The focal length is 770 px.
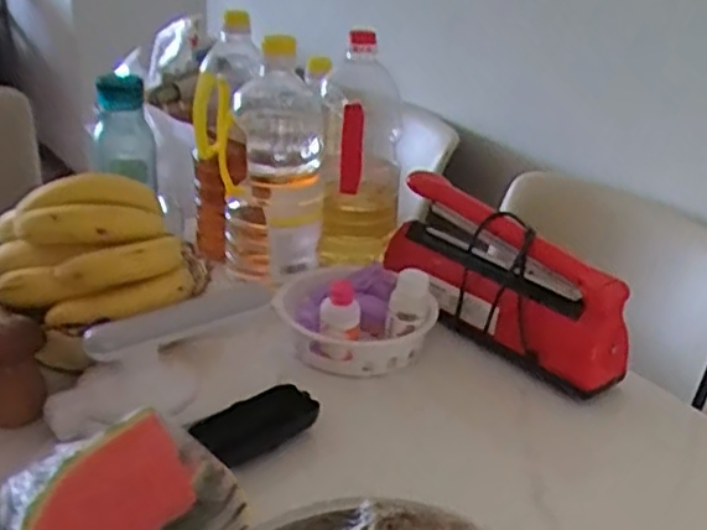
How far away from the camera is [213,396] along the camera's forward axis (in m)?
0.651

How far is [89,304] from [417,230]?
1.125ft

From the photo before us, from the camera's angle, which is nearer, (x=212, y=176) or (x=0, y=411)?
(x=0, y=411)

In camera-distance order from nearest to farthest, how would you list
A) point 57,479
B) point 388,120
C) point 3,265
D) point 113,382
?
point 57,479 → point 113,382 → point 3,265 → point 388,120

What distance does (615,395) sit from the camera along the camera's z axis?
2.388 ft

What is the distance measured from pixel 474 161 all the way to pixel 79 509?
2.563 feet

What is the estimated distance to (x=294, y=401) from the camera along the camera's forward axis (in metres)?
0.667

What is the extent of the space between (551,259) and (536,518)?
0.239m

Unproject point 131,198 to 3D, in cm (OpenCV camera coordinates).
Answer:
(-20.7, -6.2, 73.2)

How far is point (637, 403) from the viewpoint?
72.6 centimetres

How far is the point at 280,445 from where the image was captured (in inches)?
25.54

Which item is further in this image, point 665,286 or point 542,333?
point 665,286

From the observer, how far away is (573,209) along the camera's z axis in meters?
0.952

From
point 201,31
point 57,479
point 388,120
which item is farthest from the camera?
point 201,31

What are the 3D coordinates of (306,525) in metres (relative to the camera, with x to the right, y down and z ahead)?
(-0.030, 0.166, 0.493)

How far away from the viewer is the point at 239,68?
78.7cm

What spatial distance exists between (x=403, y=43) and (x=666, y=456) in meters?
1.046

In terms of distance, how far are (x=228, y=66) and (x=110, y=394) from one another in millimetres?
334

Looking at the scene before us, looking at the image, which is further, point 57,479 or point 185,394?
point 185,394

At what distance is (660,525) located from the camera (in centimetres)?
64.8

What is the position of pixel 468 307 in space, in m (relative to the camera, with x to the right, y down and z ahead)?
(0.117, 0.043, 0.778)

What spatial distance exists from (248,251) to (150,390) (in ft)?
0.753

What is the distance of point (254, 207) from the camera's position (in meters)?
0.818
